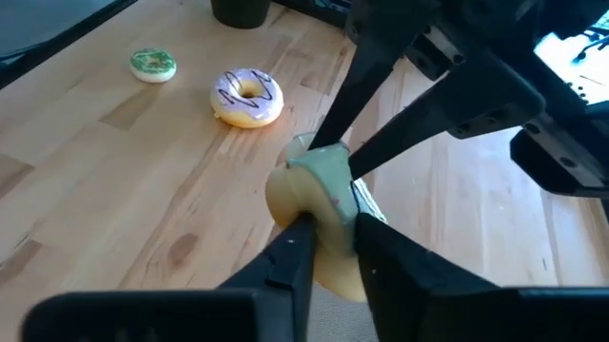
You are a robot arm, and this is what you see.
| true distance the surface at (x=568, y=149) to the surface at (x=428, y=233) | 9.1 inches |
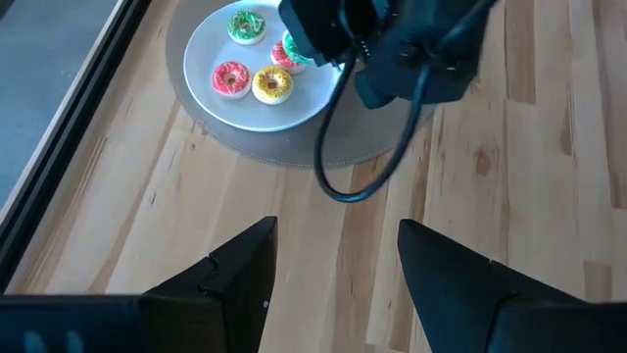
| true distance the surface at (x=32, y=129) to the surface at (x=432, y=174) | 65.5 inches |
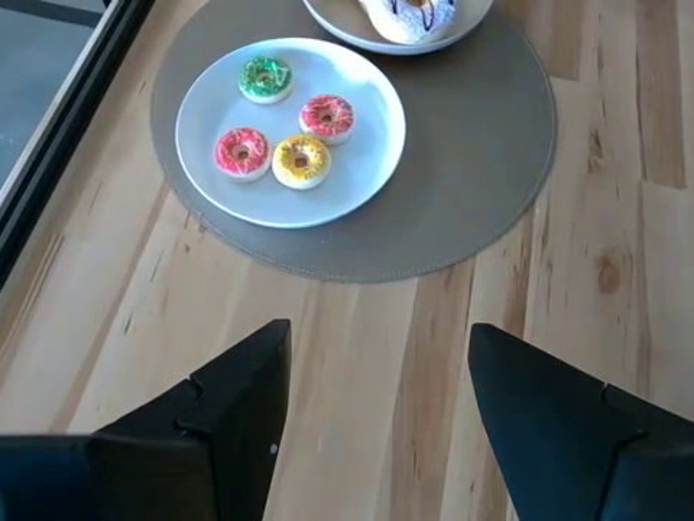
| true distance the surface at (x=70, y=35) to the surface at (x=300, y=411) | 73.1 inches |
